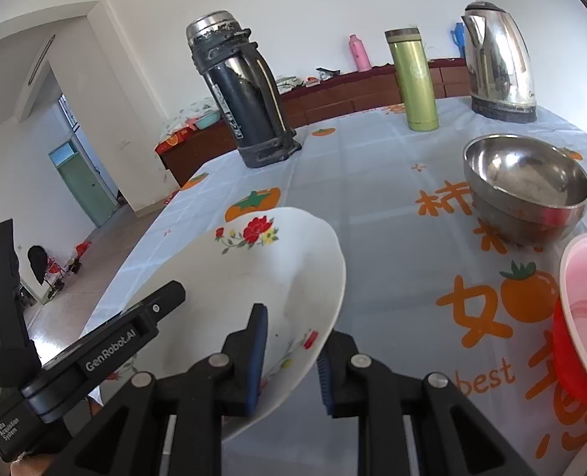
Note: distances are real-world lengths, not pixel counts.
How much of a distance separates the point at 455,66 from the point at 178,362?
237.2 cm

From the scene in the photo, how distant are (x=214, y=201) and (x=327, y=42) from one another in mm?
2254

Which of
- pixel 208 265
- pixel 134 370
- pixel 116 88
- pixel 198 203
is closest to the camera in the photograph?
pixel 134 370

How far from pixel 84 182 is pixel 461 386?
20.347 feet

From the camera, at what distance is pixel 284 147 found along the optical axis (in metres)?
0.47

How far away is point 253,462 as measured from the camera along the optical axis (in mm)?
110

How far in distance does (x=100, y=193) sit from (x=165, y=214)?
5.77 meters

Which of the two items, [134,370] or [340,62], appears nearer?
[134,370]

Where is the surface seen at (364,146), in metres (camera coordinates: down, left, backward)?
(-0.153, -0.119, -0.397)

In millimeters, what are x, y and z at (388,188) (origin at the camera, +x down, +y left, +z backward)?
(-58, -111, -280)

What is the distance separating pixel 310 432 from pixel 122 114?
146.97 inches

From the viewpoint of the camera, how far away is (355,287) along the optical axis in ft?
0.63

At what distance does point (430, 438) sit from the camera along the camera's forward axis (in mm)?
46

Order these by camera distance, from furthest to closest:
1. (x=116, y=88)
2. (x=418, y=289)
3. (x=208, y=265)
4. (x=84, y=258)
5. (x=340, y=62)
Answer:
(x=84, y=258) > (x=116, y=88) > (x=340, y=62) > (x=208, y=265) > (x=418, y=289)

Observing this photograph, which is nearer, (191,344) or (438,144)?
(191,344)

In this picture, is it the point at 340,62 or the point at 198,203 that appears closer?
the point at 198,203

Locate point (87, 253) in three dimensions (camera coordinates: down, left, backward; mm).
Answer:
(253, 3881, -3671)

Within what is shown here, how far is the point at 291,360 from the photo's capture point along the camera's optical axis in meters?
0.10

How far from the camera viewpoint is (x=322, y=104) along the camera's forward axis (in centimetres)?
189.9

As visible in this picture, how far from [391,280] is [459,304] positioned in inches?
2.27

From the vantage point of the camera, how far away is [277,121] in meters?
0.43

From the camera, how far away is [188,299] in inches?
7.18

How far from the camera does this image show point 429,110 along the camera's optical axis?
1.157 feet
